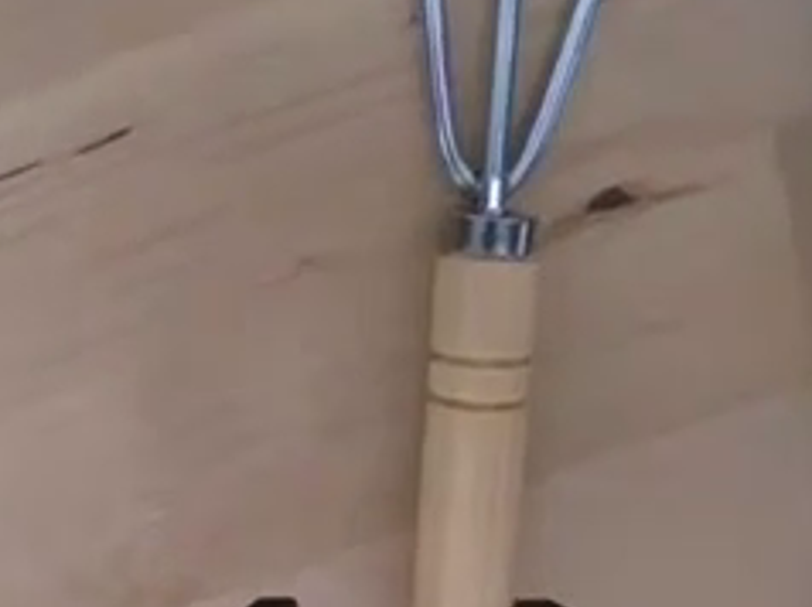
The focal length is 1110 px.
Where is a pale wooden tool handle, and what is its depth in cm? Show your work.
Position in the image: (486, 288)
Edge pixels: (420, 513), (516, 521)
Span in pixels = √((516 − 420)² + (521 − 513)²) = 96 px
Real span ≈ 1.6 cm
Distance = focal length × real span ÷ span in pixels = 1110 × 1.6 ÷ 96 = 18.5 cm
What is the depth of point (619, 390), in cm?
20.1
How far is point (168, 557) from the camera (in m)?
0.205
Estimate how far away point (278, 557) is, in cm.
20.7
